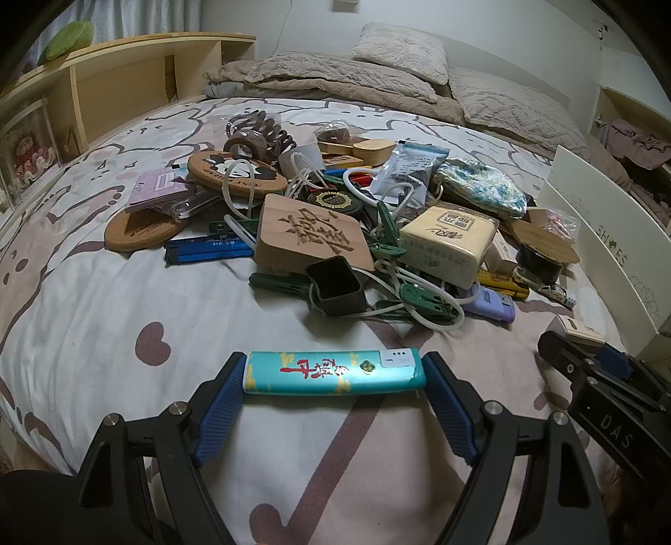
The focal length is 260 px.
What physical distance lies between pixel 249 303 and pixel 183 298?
43 mm

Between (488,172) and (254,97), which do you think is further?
(254,97)

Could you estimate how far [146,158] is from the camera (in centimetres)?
31.3

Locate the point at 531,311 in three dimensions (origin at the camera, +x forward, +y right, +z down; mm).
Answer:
(157, 154, 18)

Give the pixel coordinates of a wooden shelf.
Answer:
(126, 76)

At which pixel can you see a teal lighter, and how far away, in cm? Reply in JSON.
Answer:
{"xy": [334, 372], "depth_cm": 10.6}

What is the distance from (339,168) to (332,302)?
8.10 inches

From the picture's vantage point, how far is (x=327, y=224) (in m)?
0.175

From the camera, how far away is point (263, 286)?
0.153 meters

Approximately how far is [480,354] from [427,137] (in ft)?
1.617

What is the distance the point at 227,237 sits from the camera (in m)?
0.173

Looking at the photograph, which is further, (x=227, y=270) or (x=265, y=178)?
(x=265, y=178)

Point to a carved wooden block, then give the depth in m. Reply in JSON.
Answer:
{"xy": [313, 233], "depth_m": 0.158}

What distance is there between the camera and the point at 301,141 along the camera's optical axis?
0.384 meters

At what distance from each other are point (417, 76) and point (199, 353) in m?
1.098

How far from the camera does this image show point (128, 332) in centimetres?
11.4

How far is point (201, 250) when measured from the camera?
163 millimetres

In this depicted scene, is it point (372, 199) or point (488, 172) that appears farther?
point (488, 172)

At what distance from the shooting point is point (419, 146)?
0.834 ft

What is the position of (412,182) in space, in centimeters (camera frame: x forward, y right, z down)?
(23.5, 8.0, -10.6)
